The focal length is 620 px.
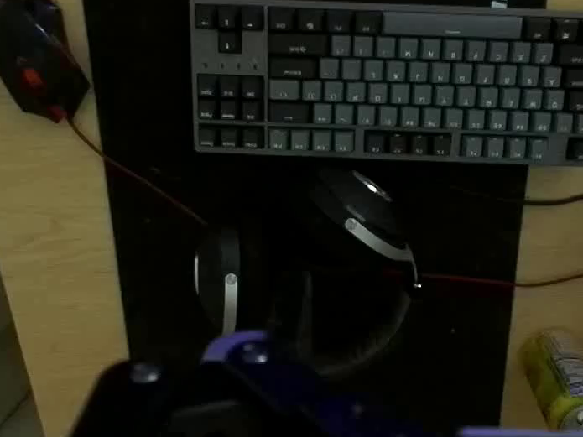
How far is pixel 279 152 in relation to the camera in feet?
1.84

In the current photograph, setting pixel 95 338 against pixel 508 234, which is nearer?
pixel 508 234

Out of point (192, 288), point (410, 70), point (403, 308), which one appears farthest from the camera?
point (192, 288)

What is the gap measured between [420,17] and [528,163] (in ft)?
0.53

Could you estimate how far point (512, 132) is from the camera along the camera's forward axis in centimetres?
52.8

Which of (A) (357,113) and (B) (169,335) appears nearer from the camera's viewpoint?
(A) (357,113)

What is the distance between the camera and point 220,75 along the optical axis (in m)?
0.55

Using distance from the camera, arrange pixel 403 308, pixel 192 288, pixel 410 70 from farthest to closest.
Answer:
1. pixel 192 288
2. pixel 403 308
3. pixel 410 70

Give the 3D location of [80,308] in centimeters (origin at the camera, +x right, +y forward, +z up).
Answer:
(-21.5, 66.9, -9.3)

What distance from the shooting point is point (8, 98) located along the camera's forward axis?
603 millimetres

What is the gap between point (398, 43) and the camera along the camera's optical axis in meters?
0.52

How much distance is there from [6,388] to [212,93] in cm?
96.7

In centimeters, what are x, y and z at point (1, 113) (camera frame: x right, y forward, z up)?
(-26.5, 61.0, 9.7)

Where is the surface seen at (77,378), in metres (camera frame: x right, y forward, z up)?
(-0.229, 0.700, -0.174)

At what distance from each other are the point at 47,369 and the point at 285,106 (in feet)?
1.30

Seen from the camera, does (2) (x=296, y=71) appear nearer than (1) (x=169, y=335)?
Yes

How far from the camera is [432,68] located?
52.5 centimetres

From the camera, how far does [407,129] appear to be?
21.37 inches

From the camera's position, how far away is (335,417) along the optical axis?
0.09 meters

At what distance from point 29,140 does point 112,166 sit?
7.9 cm

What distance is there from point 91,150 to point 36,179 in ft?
0.21

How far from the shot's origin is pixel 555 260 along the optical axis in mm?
597

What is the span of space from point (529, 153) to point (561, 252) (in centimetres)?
12.8
